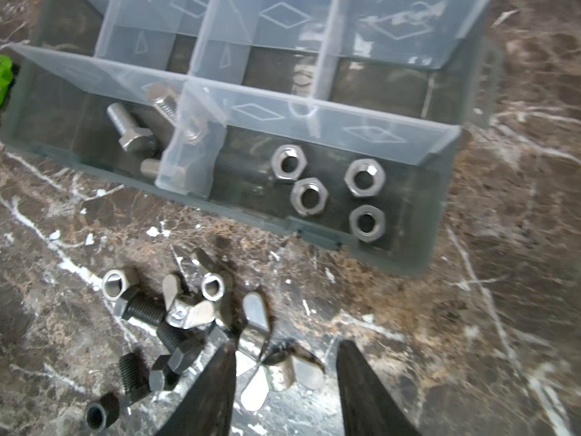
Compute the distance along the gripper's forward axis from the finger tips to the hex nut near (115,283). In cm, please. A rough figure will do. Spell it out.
nine centimetres
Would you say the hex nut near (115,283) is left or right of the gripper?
left
